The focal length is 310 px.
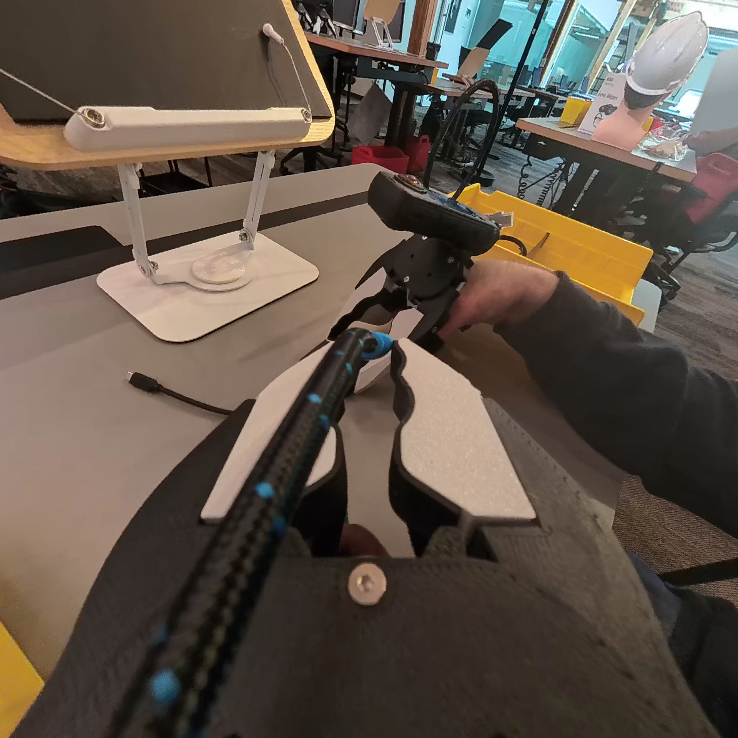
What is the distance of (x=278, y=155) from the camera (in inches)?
115.39

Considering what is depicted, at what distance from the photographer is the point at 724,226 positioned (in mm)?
1793

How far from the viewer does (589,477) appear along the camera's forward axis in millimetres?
288

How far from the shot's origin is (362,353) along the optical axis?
0.10 meters

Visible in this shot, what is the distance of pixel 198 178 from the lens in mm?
2304

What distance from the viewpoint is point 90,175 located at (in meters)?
2.04

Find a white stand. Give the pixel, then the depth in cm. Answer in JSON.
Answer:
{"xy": [207, 295], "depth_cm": 36.9}

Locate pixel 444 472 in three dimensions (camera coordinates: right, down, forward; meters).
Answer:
(0.017, 0.024, 0.071)

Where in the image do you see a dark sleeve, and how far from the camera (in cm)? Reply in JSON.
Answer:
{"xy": [639, 419], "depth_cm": 27.5}

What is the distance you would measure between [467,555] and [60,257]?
1.754 ft

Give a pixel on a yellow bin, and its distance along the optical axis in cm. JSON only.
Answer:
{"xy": [579, 251], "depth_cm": 48.5}

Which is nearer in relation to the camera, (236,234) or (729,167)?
(236,234)

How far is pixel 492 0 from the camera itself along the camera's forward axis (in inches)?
183.75

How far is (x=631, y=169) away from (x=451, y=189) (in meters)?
2.11

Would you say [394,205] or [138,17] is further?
[138,17]

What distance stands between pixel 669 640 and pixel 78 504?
442 millimetres

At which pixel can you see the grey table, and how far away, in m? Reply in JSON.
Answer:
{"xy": [80, 419], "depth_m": 0.248}

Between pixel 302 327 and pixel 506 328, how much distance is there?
8.90 inches

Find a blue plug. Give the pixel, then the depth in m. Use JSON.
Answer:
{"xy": [379, 344], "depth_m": 0.122}

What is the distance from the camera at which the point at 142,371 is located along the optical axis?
28.9 centimetres

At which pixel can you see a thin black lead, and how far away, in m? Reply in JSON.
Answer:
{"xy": [175, 395], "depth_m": 0.269}

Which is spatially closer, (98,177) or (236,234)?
(236,234)

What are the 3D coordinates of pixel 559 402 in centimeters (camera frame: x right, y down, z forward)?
(20.5, 3.6, 33.3)
